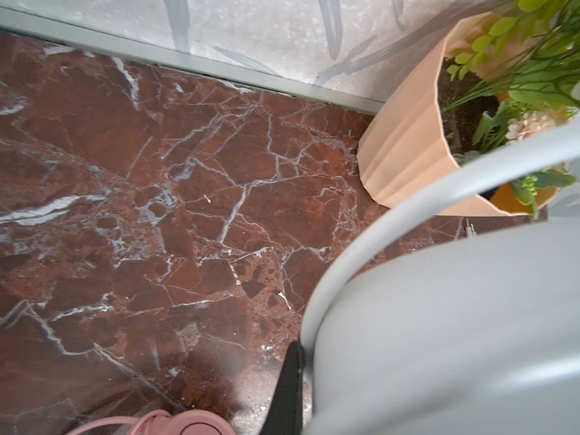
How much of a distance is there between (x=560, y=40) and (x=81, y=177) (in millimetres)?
494

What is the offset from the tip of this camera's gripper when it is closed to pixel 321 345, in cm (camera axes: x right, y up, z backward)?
(0.4, 1.3, 1.9)

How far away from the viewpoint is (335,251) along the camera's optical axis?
14.75 inches

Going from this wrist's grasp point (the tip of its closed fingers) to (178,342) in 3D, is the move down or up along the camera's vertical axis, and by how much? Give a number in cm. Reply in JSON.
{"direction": "down", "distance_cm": 9.4}

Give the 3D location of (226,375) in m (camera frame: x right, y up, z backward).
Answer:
(-0.081, -0.191, -0.324)

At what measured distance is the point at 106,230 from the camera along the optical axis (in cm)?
30.4

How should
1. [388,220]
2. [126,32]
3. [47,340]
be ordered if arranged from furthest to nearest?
[126,32] → [47,340] → [388,220]

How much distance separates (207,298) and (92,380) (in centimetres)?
14.0

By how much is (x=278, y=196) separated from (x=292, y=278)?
11.3 centimetres

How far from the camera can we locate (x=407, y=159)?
0.260 meters

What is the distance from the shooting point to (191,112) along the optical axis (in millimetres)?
338

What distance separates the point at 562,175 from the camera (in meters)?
0.208

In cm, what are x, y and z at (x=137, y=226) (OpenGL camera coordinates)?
(-18.5, -1.1, -31.2)

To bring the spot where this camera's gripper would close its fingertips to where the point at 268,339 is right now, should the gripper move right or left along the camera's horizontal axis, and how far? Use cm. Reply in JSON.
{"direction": "left", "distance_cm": 3.4}

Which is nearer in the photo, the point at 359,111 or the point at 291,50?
the point at 291,50

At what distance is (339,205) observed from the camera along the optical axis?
0.382m

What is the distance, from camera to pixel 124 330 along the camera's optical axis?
11.83 inches

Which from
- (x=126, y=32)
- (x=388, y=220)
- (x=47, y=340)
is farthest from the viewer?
(x=126, y=32)

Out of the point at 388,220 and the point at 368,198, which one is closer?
the point at 388,220

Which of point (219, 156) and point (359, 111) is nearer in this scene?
point (219, 156)

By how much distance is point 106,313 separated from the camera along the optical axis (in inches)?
11.72

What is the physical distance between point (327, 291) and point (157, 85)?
36.3 centimetres

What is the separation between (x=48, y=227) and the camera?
29.1 centimetres

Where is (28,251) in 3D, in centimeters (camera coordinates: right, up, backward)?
(-28.3, -3.5, -28.5)

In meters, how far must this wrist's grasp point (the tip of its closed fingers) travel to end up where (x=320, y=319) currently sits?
0.024

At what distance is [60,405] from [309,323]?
0.357m

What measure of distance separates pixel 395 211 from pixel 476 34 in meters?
0.311
